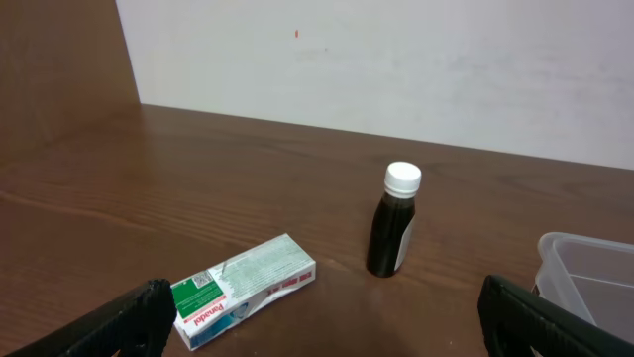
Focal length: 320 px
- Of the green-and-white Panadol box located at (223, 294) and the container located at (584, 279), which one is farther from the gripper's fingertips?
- The container
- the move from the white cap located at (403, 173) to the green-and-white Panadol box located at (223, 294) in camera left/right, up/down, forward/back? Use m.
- Left by 0.147 meters, down by 0.097 meters and back by 0.016 meters
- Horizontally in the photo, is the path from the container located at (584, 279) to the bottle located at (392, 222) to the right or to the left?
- Left
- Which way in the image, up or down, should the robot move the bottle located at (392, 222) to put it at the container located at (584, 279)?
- Down
